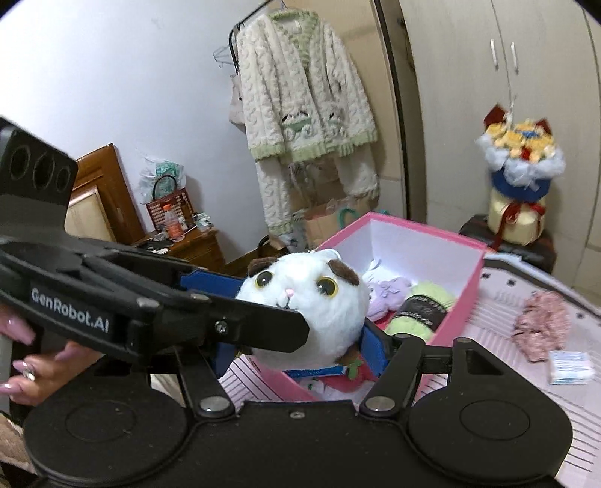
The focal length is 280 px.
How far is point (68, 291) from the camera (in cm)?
6.3
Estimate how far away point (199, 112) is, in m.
1.299
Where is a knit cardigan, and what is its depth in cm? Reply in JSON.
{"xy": [303, 94], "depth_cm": 93.0}
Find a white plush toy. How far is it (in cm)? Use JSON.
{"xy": [311, 283], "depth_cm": 12.8}
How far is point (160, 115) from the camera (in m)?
1.192
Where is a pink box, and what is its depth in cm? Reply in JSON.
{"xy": [414, 251], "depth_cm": 41.8}
